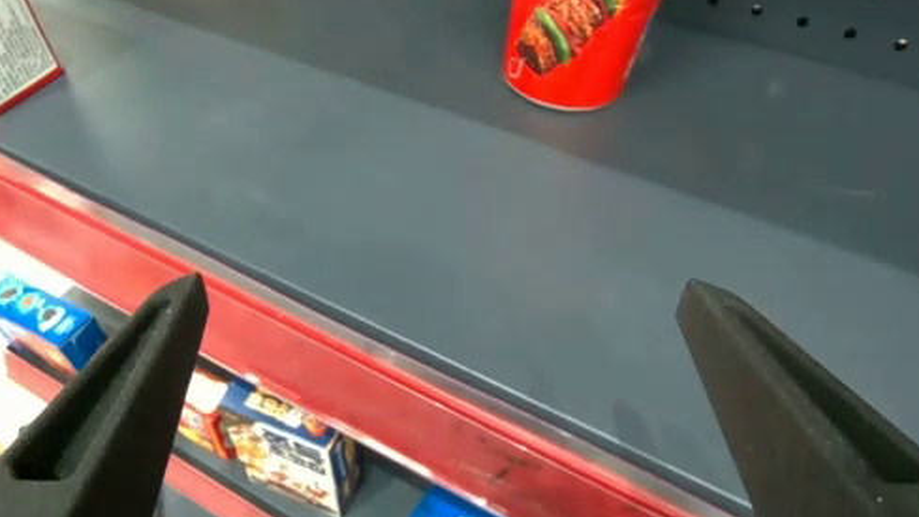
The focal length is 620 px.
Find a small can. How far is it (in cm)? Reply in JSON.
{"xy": [579, 15], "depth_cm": 30.7}
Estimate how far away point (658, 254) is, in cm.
29.3
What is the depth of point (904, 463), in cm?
7.7
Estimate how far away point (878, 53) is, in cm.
36.4
